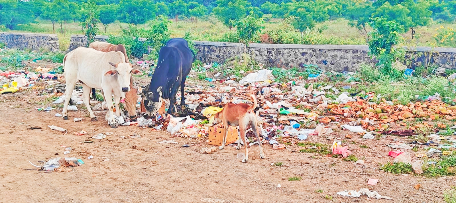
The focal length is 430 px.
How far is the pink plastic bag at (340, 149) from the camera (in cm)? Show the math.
Opposite edges: (331, 146), (351, 153)
Physical size: about 30.0 cm
Apparent size = sqrt((351 - 331)^2 + (153 - 146)^2) = 21 px
Distance = focal length * physical size / apparent size = 430 * 30.0 / 21 = 614.3 cm
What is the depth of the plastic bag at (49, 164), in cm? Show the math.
Opposite edges: (42, 169), (60, 158)
Physical size: about 28.3 cm
Apparent size = sqrt((60 - 42)^2 + (169 - 158)^2) = 21 px
Distance = focal length * physical size / apparent size = 430 * 28.3 / 21 = 579.5 cm
